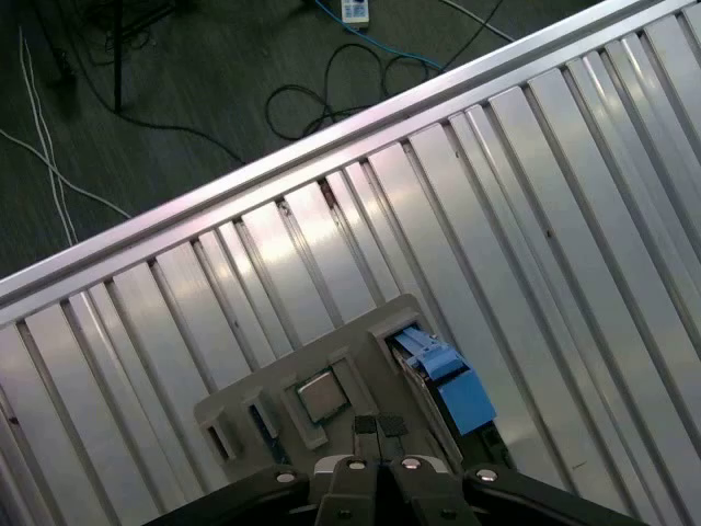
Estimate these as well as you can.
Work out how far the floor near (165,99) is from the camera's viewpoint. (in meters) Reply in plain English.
Along the camera's viewing axis, the floor near (165,99) is 1.21 m out.
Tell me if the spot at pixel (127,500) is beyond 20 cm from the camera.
yes
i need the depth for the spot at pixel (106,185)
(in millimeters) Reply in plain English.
From where the picture was taken, the spot at pixel (106,185) is about 1195 mm away.
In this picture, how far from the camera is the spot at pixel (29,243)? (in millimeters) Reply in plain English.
The distance from the camera to the spot at pixel (29,243) is 1187 mm.
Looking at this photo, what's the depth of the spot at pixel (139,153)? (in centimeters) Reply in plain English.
The camera sees the spot at pixel (139,153) at a depth of 120 cm.
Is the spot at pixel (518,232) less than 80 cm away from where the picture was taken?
yes
